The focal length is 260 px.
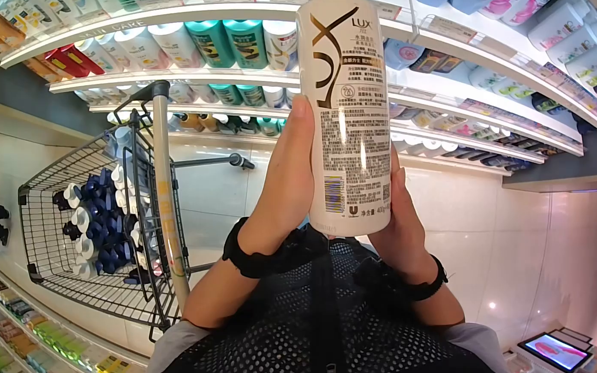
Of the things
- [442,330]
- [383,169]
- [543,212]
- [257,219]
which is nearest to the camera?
[383,169]

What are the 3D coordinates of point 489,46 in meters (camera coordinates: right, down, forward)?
(0.371, -0.269, 0.355)

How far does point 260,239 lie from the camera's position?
8.27 inches

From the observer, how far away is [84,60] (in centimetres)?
52.1

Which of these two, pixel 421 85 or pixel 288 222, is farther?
pixel 421 85

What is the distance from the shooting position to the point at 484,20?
1.192 ft

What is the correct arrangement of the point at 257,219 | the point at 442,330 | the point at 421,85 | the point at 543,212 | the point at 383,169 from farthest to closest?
the point at 543,212 > the point at 421,85 > the point at 442,330 > the point at 257,219 > the point at 383,169

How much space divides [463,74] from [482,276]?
1424 millimetres

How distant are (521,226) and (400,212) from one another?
207.8 cm

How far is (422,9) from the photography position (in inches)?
14.51

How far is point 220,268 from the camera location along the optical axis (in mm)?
271

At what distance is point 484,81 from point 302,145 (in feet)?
2.607

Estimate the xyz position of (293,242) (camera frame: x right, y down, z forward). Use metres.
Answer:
(-0.005, 0.054, 0.254)

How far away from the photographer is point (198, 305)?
0.278 meters

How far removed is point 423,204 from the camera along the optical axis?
1414 millimetres

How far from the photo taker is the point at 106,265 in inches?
26.69

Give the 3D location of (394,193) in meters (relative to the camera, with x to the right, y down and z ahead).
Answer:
(0.073, 0.005, 0.192)

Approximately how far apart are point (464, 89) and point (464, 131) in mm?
298

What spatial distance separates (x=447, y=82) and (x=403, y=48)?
0.769 feet

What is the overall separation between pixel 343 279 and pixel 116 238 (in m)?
0.750

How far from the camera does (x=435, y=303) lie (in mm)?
280

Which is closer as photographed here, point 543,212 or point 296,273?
point 296,273
